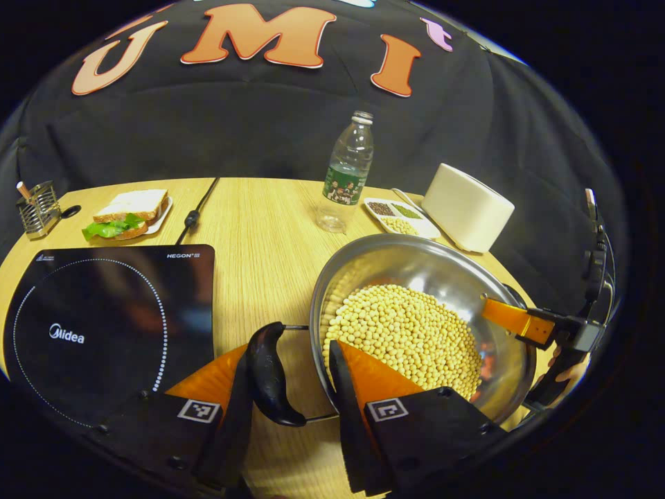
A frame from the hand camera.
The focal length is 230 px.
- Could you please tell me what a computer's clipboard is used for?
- It temporarily holds something you have copied or cut so that you can paste it elsewhere.
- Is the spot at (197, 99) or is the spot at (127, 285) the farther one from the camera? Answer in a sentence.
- In terms of distance to the camera, between the spot at (197, 99) and the spot at (127, 285) the larger belongs to the spot at (197, 99).
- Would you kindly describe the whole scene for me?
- A gripper with orange and black fingers is reaching over a light wooden table set with food and kitchen items, and one of its fingers is close to the handle of a metal pan. Another orange-fingered gripper is at the right side of the pan. Behind the table hangs a dark cloth with large colourful letters on it.
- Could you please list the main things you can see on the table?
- There is a flat black cooktop, a sandwich, a plastic bottle, a divided tray, a white boxy object, a metal pan of pale round beans and a small wire holder.
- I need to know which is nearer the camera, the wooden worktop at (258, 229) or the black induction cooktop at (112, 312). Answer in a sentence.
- Of the wooden worktop at (258, 229) and the black induction cooktop at (112, 312), the shallower in depth is the black induction cooktop.
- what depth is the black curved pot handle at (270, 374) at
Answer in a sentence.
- In camera coordinates, the black curved pot handle at (270, 374) has a depth of 9.9 centimetres.
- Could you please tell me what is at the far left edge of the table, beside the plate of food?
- It is a small metal wire holder with something thin sticking up out of it.
